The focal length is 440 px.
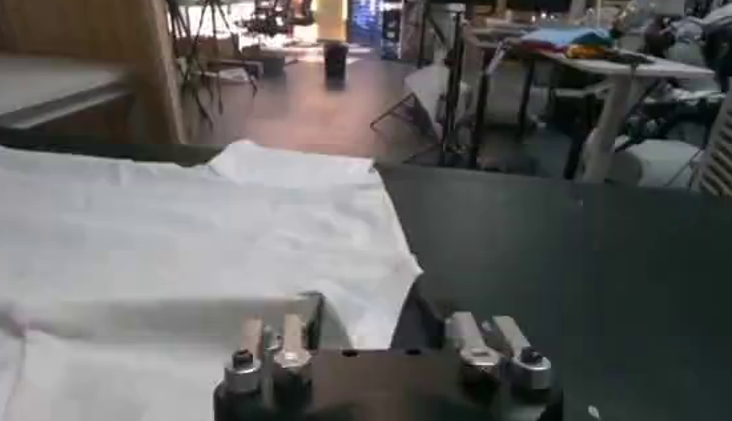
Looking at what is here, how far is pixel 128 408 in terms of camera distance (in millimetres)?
218

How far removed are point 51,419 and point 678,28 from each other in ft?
8.951

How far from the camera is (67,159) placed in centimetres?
50.0

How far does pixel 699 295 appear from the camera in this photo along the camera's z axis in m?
0.327

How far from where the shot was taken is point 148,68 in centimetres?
107.0

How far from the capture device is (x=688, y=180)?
2498 millimetres

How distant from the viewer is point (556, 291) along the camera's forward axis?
32.6cm

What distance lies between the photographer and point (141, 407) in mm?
219

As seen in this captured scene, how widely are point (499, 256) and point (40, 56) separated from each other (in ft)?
4.352

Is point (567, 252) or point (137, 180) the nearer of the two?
point (567, 252)

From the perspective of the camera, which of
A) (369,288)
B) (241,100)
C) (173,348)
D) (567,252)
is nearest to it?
(173,348)

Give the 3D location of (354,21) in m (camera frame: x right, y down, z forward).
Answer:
(-0.174, -2.833, 6.467)

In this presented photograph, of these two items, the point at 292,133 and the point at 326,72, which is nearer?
the point at 292,133

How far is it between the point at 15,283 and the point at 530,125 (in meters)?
3.752

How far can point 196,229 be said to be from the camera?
378mm

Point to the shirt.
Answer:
(149,244)

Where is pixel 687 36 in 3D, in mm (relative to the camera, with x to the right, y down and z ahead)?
(1566, -846, 2126)

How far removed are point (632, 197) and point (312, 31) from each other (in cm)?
638.6
